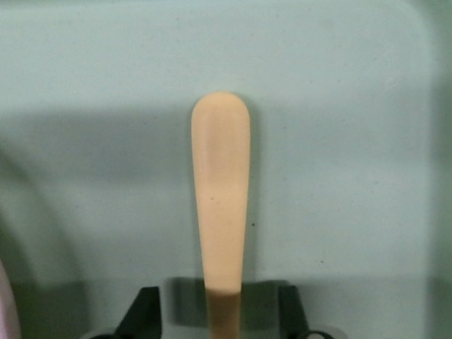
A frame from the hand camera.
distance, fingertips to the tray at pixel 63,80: 11.1 centimetres
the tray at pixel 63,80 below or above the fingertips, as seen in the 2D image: above
